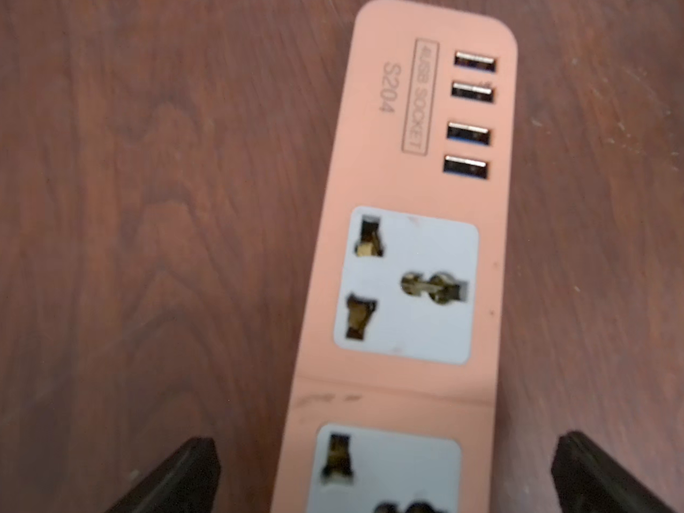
> When you look at this photo, can you tell me which of the two, the spot at column 133, row 18 or the spot at column 661, row 337, is positioned farther away from the camera that took it? Reply in plain English.
Of the spot at column 133, row 18 and the spot at column 661, row 337, the one with the larger depth is the spot at column 133, row 18.
> Say whether the spot at column 81, row 193 is located less than 7 centimeters from the camera that shot this. (yes/no)
no
> What is the distance between the camera and the spot at column 118, row 201? Reply in plain English.
The camera is separated from the spot at column 118, row 201 by 12.7 centimeters.
> i need the depth for the spot at column 22, row 167
Reply in plain English.
The camera is separated from the spot at column 22, row 167 by 13.0 centimeters.
> How far from the camera would you say the spot at column 623, row 212 is? Reply in plain English.
Along the camera's viewing axis, the spot at column 623, row 212 is 11.8 centimeters out.
> Q: distance between the spot at column 22, row 167 and the spot at column 133, row 18? Reply in plain English.
Going straight from the spot at column 22, row 167 to the spot at column 133, row 18 covers 6.0 centimeters.
> I'd like the distance from the camera to the spot at column 669, row 266. Reply in plain English.
The depth at the spot at column 669, row 266 is 11.4 centimeters.
> how far away is the spot at column 118, row 201 from the spot at column 661, row 337
Reply in plain English.
Measured in 3D, the distance from the spot at column 661, row 337 to the spot at column 118, row 201 is 18.7 centimeters.
